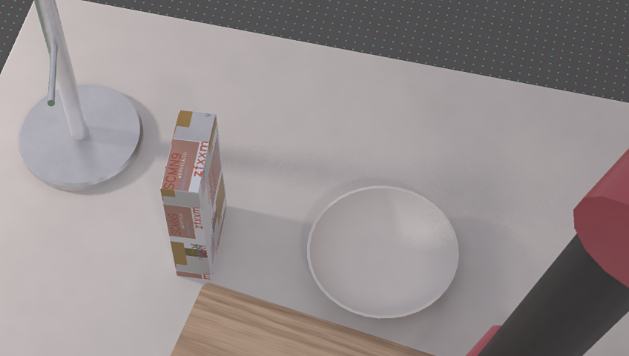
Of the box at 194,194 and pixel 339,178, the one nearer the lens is the box at 194,194.
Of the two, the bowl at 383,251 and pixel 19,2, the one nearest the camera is the bowl at 383,251.
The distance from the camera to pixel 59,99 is 5.1 ft.
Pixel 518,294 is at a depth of 4.7 ft.
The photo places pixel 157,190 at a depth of 4.9 ft.
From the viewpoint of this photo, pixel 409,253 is 4.8 ft away.
